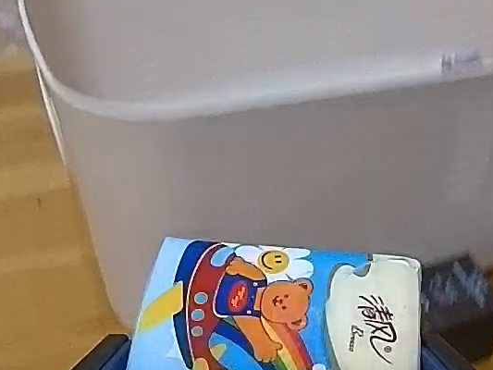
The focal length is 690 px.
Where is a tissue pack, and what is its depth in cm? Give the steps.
Pixel: (258, 348)
Edge pixels: (133, 337), (418, 361)
Size in the image = sqrt((418 - 133)**2 + (361 - 337)**2) = 286 px
Actual size ~ 5.9 cm
Depth = focal length * actual size / size in the image = 690 * 5.9 / 286 = 14.2 cm
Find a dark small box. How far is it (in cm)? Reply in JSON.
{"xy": [463, 306], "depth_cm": 25.0}
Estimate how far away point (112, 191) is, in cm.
21.1
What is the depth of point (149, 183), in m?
0.203
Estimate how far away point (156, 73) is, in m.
0.393
